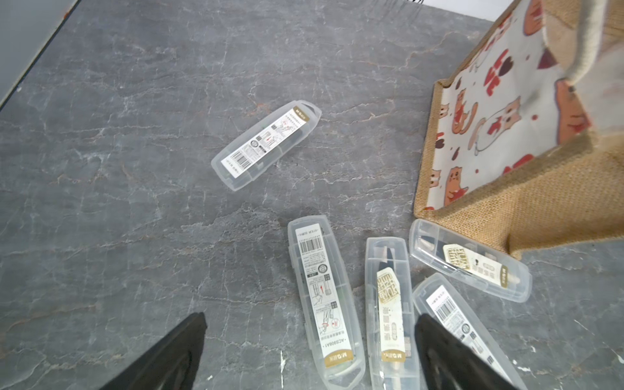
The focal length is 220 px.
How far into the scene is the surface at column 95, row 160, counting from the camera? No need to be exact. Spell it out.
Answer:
Twenty-three centimetres.
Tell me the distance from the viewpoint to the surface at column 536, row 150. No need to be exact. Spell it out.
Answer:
Fifteen centimetres.
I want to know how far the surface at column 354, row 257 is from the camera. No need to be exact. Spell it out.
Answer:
Twenty-three centimetres.
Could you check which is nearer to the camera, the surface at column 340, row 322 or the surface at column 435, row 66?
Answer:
The surface at column 340, row 322.
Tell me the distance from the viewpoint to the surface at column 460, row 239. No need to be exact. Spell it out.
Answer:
Twenty-four centimetres.
